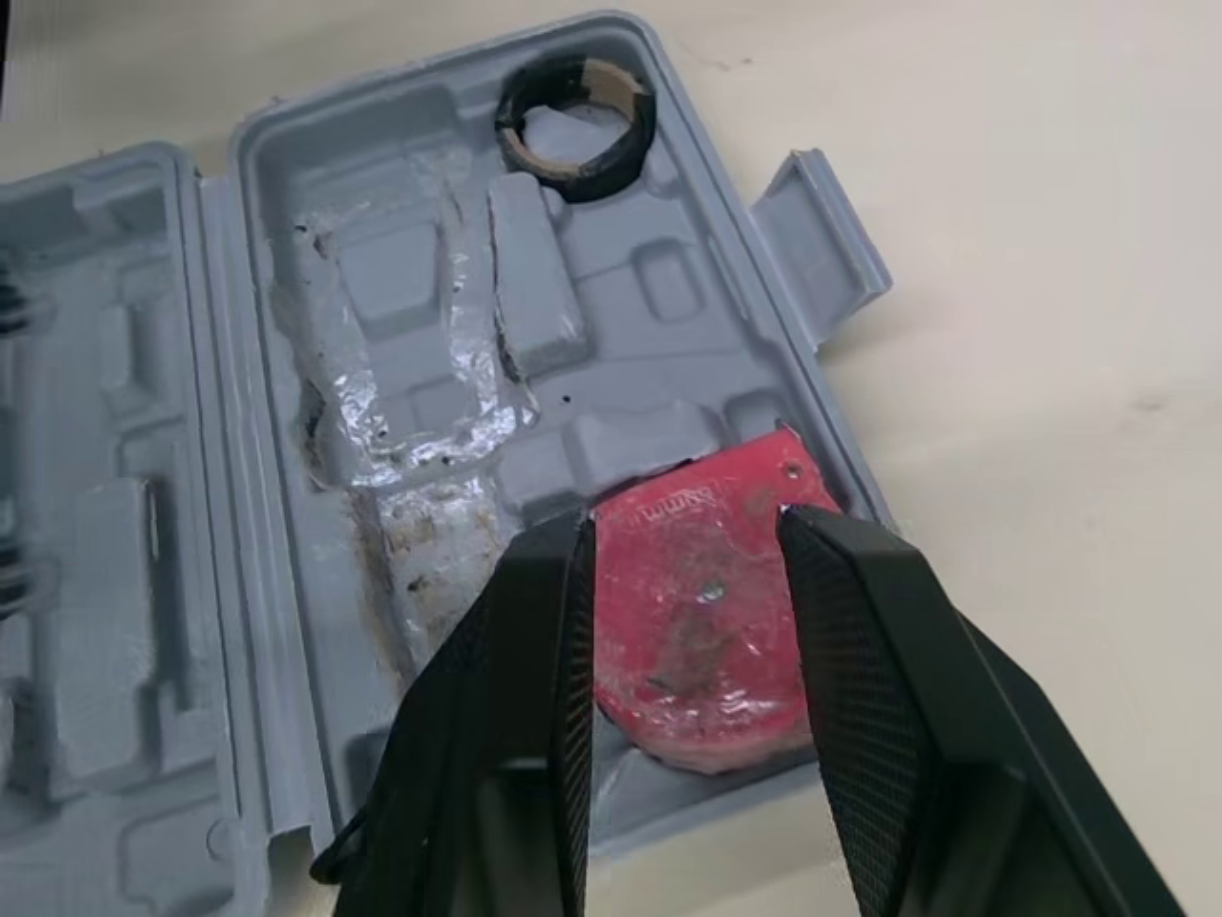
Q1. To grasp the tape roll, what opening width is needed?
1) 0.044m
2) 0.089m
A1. 1) 0.044m

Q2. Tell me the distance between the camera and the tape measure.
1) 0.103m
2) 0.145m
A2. 2) 0.145m

